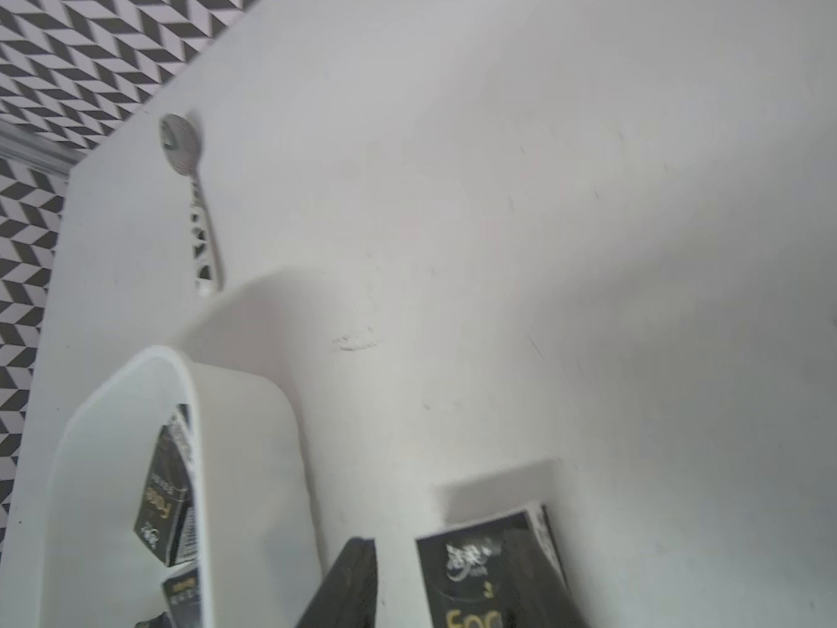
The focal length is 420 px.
horizontal and vertical TCP correction for the box located at [457, 553] - right by 0.014 meters, down by 0.043 meters
TCP lateral offset to the black-and-white handle located at [201, 230] - left by 0.147 meters
end effector approach offset of the black-and-white handle located at [201, 230] - 0.224 meters
forward gap from fingertips along the gripper's axis to the box located at [457, 553] - 0.028 meters
